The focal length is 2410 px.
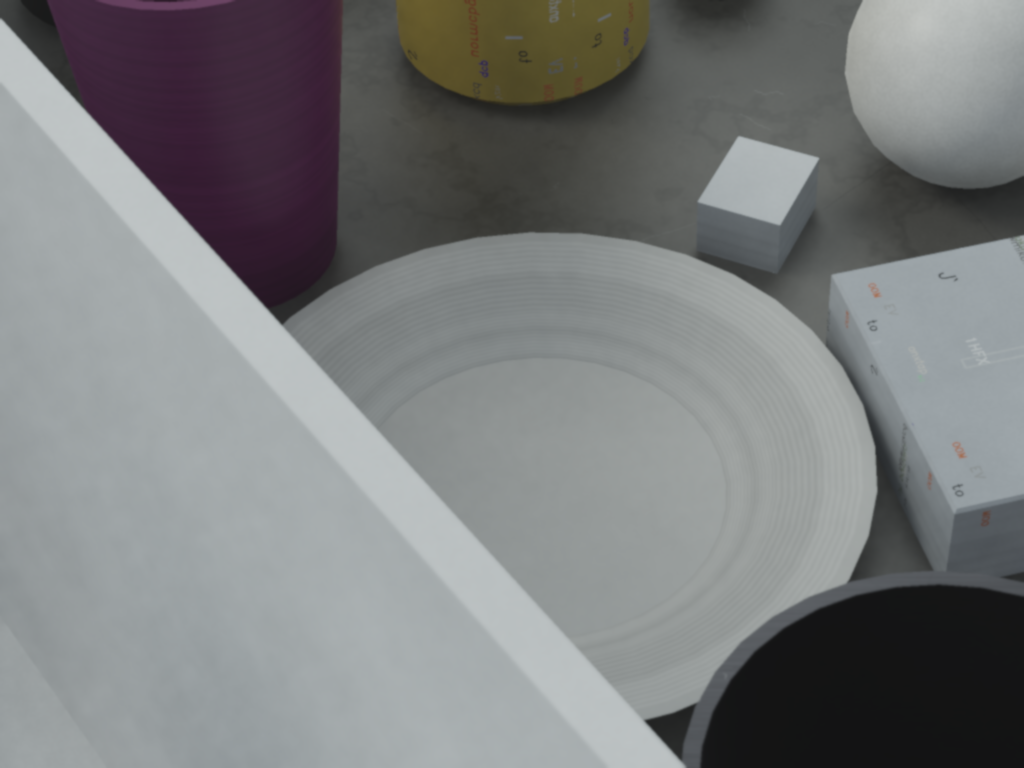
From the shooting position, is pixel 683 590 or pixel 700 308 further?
pixel 700 308

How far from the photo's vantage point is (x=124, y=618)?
446 mm

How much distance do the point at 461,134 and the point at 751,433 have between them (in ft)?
0.48

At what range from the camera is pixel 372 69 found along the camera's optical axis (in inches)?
27.73

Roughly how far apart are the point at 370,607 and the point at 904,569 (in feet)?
0.91

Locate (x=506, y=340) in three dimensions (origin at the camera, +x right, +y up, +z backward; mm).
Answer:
(-1, 11, -615)

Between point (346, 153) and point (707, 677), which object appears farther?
point (346, 153)

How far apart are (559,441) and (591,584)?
4.6 centimetres

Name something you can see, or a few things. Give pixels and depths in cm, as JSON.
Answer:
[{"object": "plate", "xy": [613, 438], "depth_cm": 59.3}]

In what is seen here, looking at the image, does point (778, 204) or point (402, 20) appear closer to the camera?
point (778, 204)

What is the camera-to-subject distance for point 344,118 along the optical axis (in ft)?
2.26

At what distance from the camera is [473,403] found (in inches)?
23.74

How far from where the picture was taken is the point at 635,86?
0.69 m

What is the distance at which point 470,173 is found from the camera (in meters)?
0.67

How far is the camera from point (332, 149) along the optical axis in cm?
61.7

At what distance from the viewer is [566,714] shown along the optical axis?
270 mm

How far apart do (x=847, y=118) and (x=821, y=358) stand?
0.370 feet

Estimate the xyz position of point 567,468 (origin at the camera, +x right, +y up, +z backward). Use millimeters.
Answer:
(14, -21, -587)
